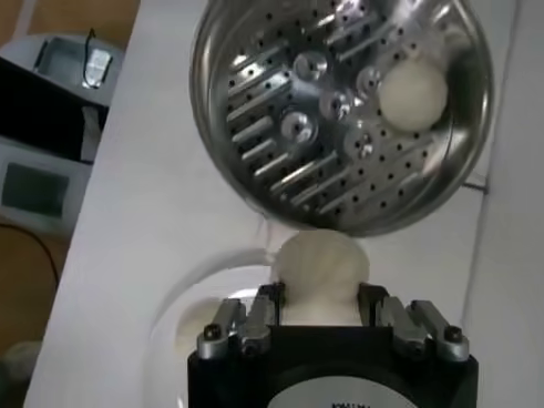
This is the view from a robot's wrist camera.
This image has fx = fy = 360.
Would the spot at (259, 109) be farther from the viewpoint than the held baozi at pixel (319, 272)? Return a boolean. True
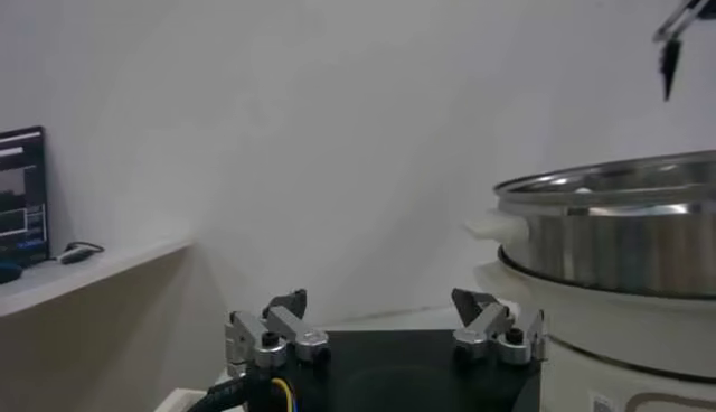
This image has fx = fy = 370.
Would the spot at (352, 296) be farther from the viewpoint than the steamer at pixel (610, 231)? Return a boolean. True
